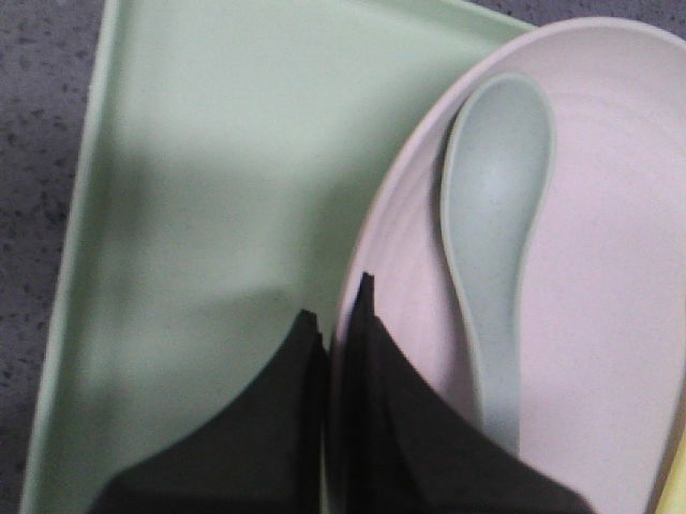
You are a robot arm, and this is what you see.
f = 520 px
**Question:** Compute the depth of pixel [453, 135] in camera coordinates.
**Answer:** 15.4 cm.

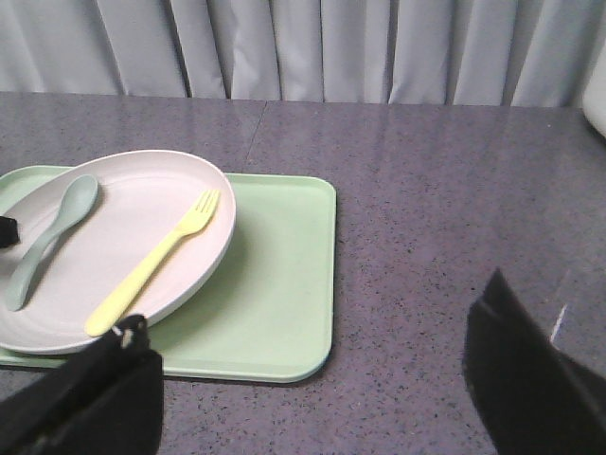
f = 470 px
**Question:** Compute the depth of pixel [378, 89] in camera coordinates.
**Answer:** 72.2 cm.

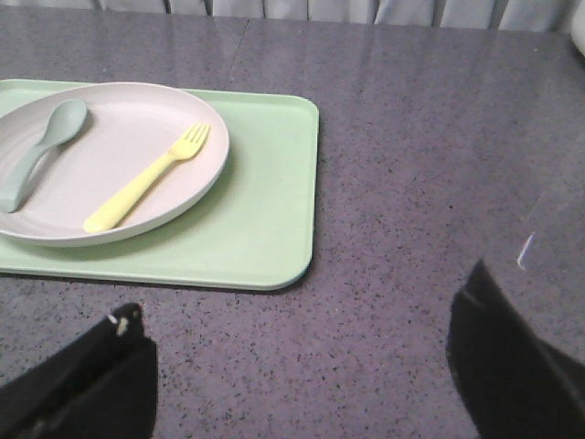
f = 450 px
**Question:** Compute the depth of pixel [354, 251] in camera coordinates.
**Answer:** 35.7 cm.

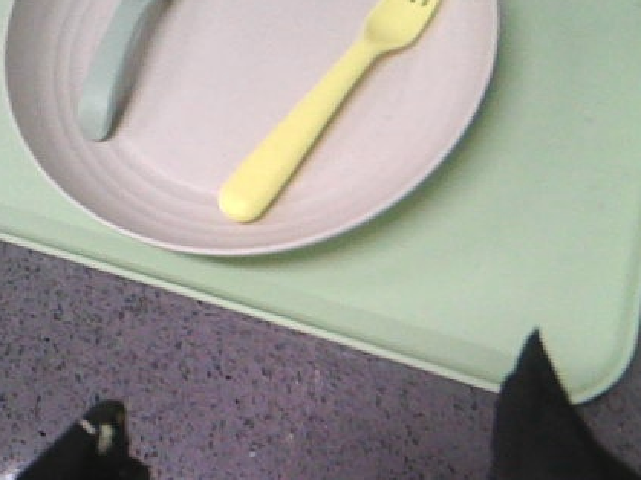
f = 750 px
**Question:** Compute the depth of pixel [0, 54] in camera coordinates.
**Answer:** 34.9 cm.

